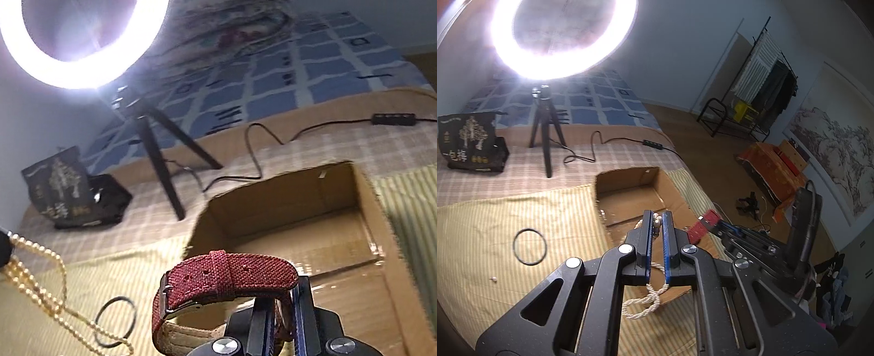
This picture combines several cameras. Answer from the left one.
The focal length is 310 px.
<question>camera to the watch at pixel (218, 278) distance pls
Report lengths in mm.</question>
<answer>About 99 mm</answer>
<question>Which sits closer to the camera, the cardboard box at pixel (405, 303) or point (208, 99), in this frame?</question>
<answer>The cardboard box at pixel (405, 303)</answer>
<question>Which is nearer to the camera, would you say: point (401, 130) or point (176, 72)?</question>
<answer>Point (401, 130)</answer>
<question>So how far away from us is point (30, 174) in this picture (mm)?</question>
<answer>About 553 mm</answer>
